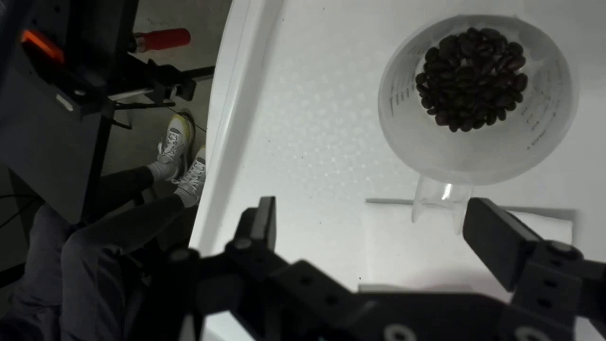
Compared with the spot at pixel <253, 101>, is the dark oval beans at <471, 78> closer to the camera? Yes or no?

yes

